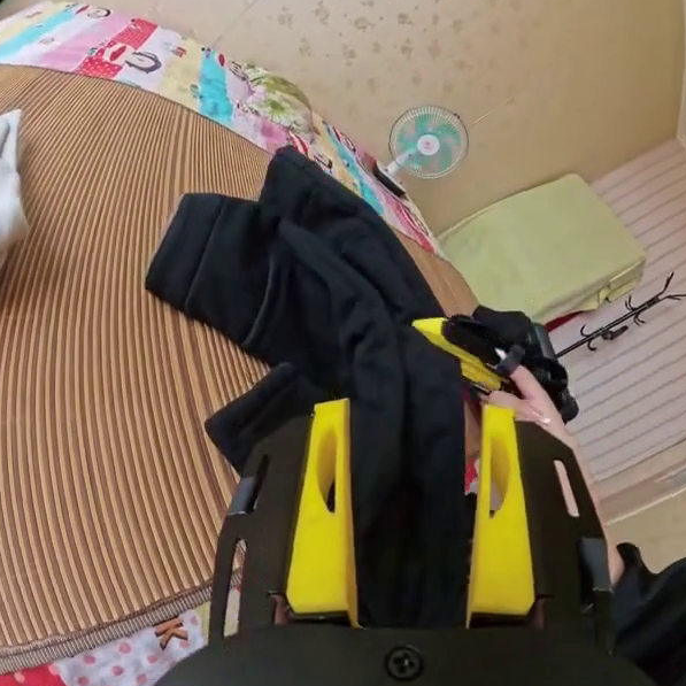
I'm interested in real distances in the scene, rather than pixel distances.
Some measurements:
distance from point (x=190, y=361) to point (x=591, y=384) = 7.7ft.
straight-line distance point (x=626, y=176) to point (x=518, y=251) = 4.2ft.
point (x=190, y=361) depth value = 1.0ft.
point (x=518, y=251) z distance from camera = 6.1ft.
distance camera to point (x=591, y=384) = 5.8ft.
